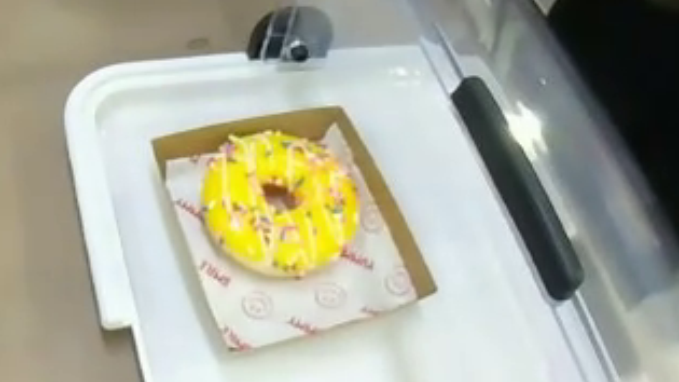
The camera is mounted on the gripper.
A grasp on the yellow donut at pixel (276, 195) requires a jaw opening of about 9.0 cm.
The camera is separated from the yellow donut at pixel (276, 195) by 46.0 cm.
